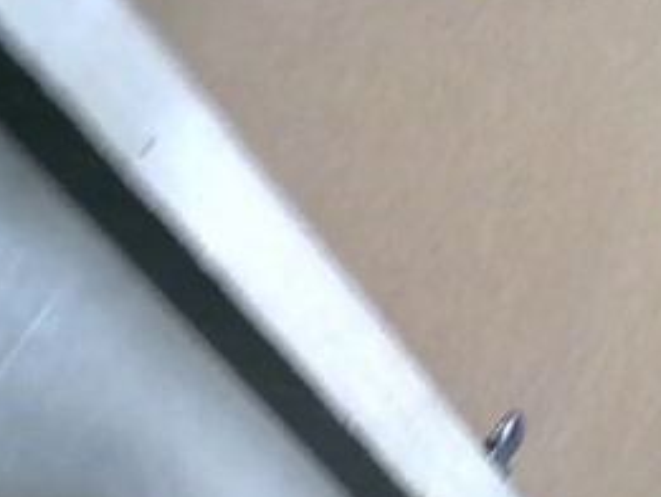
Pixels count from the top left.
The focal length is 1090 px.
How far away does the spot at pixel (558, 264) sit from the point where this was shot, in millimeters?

218

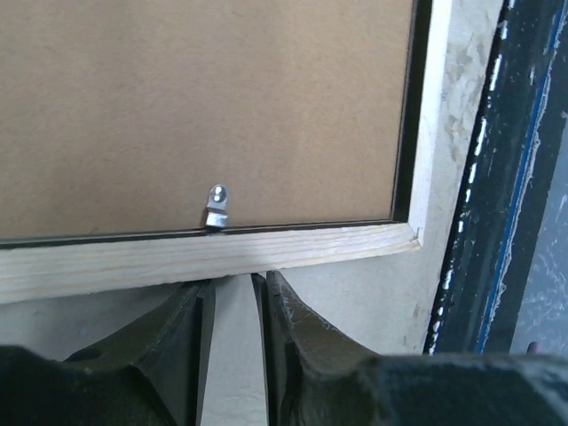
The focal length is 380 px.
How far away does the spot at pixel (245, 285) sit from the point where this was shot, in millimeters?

162

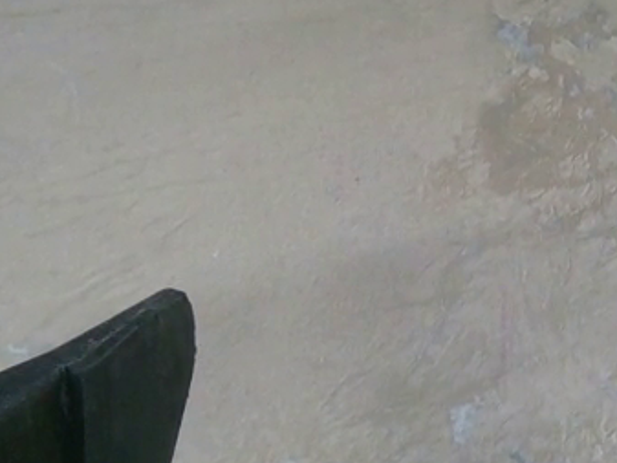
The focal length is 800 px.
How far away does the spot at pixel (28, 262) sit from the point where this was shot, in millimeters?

252

